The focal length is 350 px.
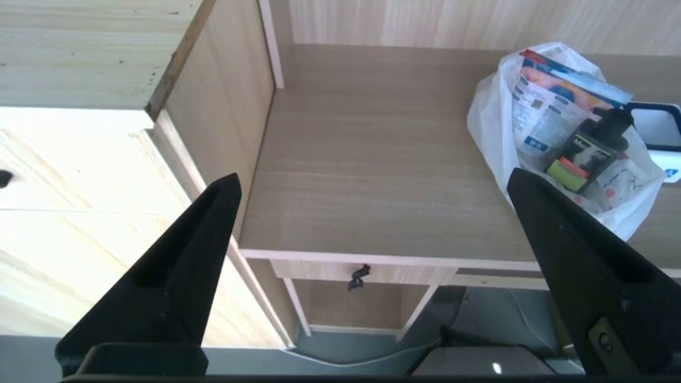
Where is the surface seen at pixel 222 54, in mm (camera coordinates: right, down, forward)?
(-128, -160, 388)

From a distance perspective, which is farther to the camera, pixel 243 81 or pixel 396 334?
pixel 396 334

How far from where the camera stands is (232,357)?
1.052 m

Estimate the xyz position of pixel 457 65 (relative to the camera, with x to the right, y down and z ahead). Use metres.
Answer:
(0.232, -0.265, 0.692)

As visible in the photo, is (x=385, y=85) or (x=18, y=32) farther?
(x=385, y=85)

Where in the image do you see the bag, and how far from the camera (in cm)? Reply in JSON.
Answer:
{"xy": [563, 117], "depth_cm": 49.7}

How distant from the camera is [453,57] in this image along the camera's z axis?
0.704m

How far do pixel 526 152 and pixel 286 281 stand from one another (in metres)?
0.469

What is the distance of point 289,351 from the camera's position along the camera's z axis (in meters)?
1.059

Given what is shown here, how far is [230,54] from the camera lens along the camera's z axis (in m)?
0.411

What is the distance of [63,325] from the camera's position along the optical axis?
88.5cm

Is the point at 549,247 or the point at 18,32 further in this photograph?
the point at 18,32

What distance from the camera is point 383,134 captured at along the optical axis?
586 mm

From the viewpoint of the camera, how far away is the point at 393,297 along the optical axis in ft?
3.425

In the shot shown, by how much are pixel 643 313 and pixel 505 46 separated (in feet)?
2.502

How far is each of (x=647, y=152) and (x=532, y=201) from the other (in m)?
0.507

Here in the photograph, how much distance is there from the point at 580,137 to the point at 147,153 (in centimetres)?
51.2

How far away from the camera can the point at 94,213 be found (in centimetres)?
37.9
